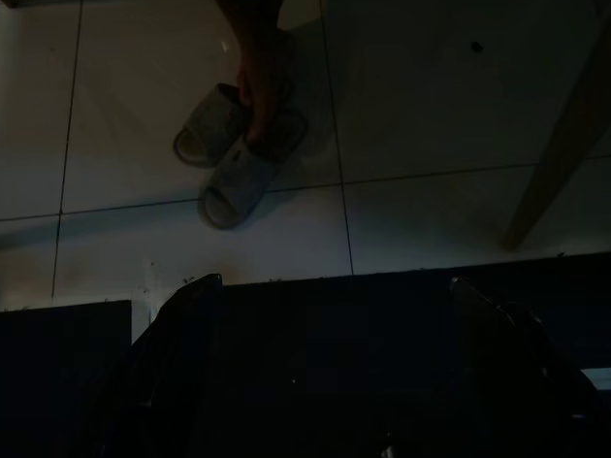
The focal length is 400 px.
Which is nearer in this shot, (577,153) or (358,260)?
(577,153)

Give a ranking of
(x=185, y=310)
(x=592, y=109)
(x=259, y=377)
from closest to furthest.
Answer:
1. (x=185, y=310)
2. (x=592, y=109)
3. (x=259, y=377)

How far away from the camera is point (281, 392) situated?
383 millimetres

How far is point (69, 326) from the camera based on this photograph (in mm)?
412

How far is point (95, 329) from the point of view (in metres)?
0.41

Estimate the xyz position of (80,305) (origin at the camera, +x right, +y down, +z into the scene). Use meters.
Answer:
(-0.240, 0.081, 0.421)

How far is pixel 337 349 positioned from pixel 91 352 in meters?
0.25

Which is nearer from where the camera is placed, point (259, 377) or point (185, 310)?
point (185, 310)

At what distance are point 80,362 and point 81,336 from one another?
0.084 ft

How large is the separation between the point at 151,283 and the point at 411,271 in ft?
0.92

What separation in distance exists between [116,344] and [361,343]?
248mm

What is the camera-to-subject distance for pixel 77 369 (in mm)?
396

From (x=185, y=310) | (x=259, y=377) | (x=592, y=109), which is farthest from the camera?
(x=259, y=377)

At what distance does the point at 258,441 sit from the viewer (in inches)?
14.63

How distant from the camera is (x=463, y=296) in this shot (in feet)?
0.34

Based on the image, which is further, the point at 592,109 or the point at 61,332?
the point at 61,332

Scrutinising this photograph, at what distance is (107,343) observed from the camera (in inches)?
15.89

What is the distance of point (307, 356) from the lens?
1.288ft

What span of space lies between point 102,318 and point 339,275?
0.831 ft

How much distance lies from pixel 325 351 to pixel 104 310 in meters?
0.24

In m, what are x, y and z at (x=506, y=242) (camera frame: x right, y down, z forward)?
(0.221, 0.014, 0.429)

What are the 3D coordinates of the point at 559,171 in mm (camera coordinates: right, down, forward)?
(194, -44, 298)

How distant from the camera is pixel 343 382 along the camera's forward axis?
0.39 m
